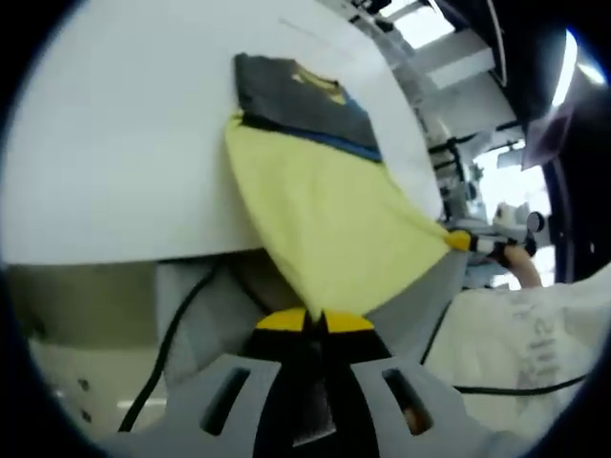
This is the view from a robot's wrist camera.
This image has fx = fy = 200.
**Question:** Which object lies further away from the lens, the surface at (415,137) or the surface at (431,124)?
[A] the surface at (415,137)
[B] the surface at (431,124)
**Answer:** [B]

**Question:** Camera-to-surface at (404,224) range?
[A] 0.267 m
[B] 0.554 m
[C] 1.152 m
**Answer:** [A]

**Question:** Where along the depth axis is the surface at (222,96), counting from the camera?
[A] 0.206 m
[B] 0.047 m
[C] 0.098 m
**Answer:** [A]

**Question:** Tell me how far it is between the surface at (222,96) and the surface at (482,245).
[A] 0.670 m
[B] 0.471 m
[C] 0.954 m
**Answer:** [B]

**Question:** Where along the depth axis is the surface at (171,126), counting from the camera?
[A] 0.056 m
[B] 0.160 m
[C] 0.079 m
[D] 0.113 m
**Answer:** [B]

